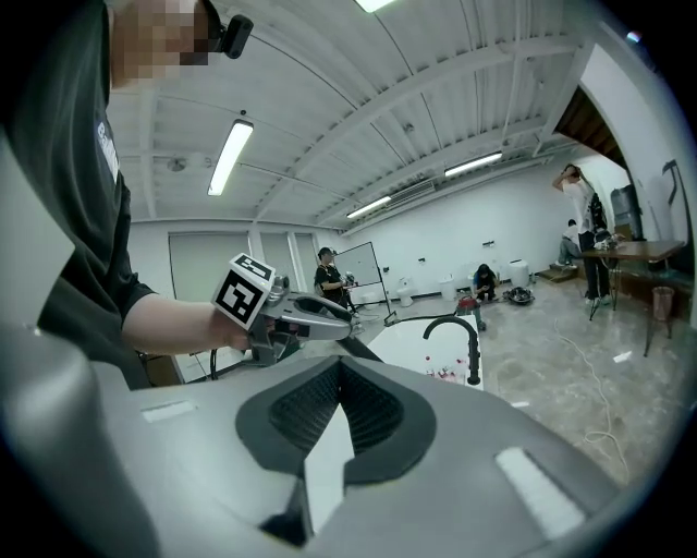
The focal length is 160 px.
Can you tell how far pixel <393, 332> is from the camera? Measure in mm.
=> Approximately 1446 millimeters
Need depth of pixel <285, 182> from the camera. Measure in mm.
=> Approximately 2410 millimeters
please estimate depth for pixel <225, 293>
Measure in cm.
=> Approximately 18.5 centimeters
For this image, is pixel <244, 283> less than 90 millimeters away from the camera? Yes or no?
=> No
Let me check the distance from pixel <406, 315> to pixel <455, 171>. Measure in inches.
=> Approximately 125.2 inches
